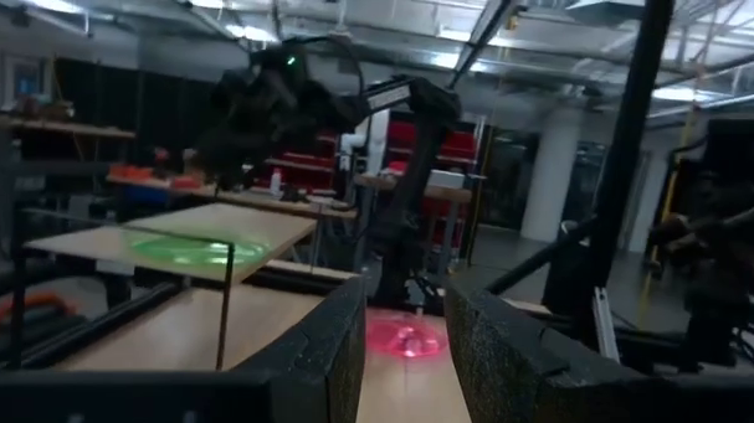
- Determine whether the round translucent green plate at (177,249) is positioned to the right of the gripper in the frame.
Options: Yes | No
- No
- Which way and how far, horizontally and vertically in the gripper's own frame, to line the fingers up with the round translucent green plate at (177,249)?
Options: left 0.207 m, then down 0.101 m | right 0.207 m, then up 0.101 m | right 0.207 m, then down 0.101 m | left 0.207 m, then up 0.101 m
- left 0.207 m, then down 0.101 m
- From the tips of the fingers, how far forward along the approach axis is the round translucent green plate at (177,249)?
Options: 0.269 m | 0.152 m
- 0.269 m
